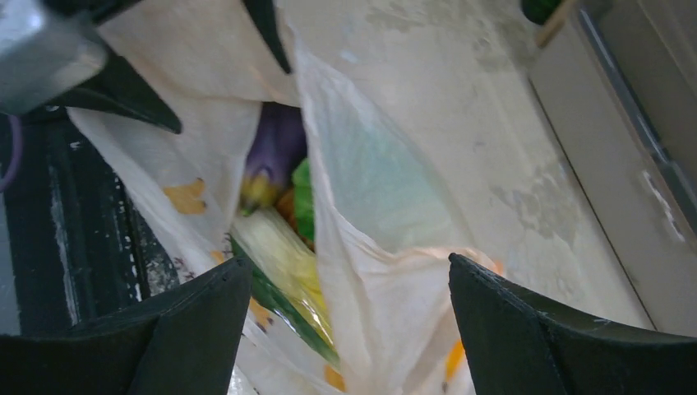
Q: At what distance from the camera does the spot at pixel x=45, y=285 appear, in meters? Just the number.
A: 0.355
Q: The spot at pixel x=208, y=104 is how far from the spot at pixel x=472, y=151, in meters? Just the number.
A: 0.296
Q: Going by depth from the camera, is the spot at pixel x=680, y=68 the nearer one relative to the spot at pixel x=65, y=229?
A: Yes.
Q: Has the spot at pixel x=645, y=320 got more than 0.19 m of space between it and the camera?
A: Yes.
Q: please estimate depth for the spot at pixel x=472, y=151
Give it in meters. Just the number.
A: 0.428
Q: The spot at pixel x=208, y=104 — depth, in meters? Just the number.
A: 0.284
